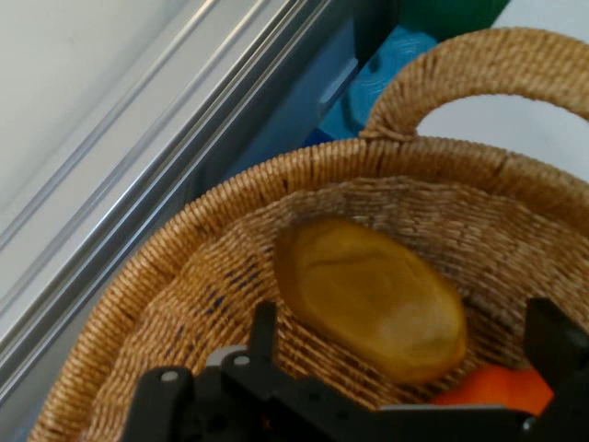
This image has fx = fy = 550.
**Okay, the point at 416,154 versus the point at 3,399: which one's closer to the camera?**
the point at 416,154

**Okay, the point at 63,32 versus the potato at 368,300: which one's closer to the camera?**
the potato at 368,300

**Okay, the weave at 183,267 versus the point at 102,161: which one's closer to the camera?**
the weave at 183,267

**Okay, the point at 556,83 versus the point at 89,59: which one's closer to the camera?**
the point at 556,83

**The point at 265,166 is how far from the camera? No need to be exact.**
~23 centimeters

